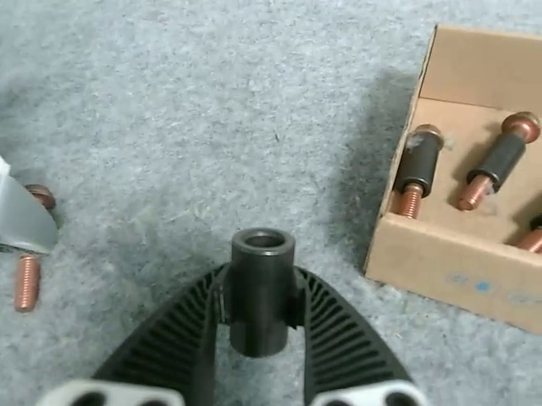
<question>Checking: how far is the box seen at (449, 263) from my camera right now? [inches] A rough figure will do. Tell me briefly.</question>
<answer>The range from the camera to the box seen at (449, 263) is 6 in.</answer>
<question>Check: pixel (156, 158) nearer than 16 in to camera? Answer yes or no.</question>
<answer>yes</answer>
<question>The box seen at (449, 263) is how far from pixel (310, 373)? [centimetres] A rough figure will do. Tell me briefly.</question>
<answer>Pixel (310, 373) and the box seen at (449, 263) are 9 cm apart.</answer>
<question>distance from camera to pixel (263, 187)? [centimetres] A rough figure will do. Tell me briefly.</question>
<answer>The range from the camera to pixel (263, 187) is 23 cm.</answer>
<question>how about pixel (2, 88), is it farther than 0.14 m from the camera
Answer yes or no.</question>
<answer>yes</answer>
